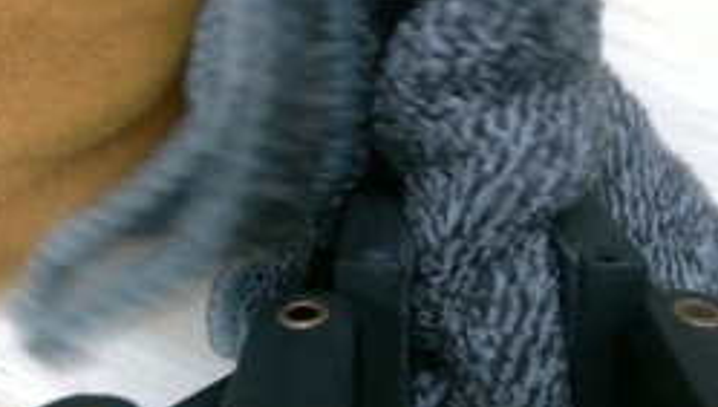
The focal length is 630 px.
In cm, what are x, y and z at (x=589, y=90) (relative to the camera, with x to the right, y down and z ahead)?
(3.2, -1.6, 8.5)

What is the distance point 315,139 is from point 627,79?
0.074 meters

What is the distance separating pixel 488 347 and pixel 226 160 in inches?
1.74

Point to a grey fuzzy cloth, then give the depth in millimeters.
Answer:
[491,304], 78 millimeters

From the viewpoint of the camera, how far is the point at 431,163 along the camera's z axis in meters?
0.083

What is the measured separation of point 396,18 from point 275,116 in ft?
0.070

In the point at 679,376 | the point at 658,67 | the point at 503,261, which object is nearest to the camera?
the point at 679,376

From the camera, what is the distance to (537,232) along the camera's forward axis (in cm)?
8.1

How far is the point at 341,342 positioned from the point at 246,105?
0.121 feet

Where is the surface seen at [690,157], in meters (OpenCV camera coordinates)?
(0.066, -0.009, 0.119)

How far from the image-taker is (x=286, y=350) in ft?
0.216

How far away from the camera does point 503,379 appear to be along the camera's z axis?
0.249ft

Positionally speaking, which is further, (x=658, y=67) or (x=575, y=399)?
(x=658, y=67)

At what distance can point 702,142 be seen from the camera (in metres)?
0.124

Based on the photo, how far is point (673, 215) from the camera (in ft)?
0.323

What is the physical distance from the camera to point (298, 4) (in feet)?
0.271

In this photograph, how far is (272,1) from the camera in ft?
0.268

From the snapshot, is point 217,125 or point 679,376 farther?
point 217,125
